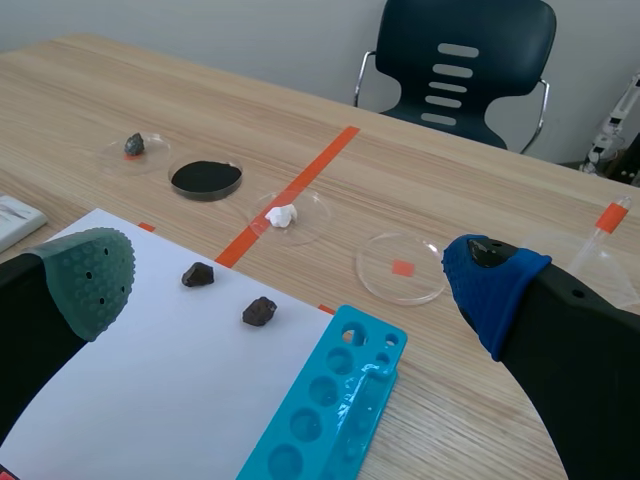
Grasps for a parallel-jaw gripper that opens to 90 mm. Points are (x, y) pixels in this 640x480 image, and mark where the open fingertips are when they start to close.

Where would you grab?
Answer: [[189, 306], [204, 254]]

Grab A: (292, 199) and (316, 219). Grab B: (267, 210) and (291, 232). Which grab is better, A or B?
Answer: B

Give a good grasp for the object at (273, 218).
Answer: [[263, 229], [300, 209]]

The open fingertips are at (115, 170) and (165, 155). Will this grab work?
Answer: No

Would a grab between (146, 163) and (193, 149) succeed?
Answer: No

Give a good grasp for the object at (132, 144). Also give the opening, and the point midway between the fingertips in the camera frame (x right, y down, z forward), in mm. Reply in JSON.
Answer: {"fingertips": [[109, 156], [159, 144]], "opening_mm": 63, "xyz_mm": [-251, -115, 510]}

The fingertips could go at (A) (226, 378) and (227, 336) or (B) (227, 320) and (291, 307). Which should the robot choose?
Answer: B

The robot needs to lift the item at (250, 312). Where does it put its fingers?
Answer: [[221, 327], [296, 303]]

